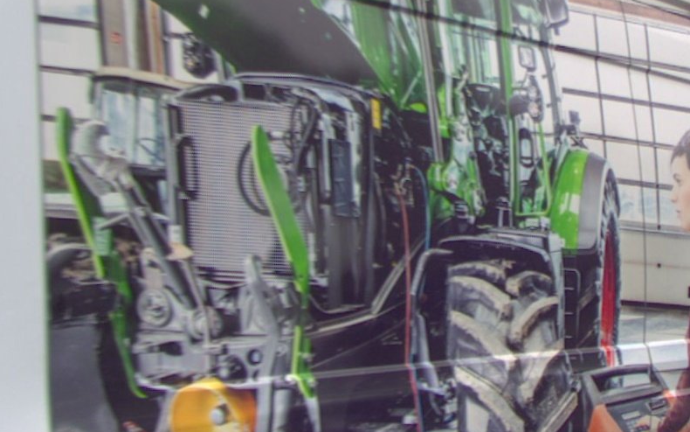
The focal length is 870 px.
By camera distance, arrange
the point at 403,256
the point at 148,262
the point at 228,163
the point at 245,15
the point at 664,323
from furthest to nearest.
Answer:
the point at 664,323
the point at 245,15
the point at 403,256
the point at 228,163
the point at 148,262

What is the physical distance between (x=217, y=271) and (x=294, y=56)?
0.47 m

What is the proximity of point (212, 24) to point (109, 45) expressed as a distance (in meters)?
0.32

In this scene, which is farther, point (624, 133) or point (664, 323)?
point (664, 323)

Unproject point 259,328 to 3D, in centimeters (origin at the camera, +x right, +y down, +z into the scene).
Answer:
(-16, 21, 170)

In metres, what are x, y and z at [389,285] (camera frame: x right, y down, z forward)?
(0.09, 0.13, 1.64)

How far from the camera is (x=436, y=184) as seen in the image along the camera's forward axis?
5.76 feet

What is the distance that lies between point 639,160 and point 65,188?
1367 mm

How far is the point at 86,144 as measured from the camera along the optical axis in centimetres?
145

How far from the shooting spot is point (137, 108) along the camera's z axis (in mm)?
1444

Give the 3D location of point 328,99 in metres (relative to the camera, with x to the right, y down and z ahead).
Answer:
(-0.03, -0.20, 1.64)

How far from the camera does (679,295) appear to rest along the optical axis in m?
2.31

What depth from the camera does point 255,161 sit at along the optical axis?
172 cm

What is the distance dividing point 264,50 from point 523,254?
0.65 meters

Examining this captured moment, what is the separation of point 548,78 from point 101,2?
97 cm

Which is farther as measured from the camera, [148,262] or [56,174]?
[56,174]

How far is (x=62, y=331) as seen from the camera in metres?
1.38

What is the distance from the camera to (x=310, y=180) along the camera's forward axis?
5.91 feet

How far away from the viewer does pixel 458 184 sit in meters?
1.85

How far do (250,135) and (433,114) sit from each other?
1.66 ft

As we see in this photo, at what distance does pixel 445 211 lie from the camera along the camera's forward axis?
1.81 m

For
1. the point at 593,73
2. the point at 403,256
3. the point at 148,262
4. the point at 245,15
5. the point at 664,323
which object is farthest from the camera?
the point at 664,323

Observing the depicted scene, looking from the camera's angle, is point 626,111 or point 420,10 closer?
point 420,10
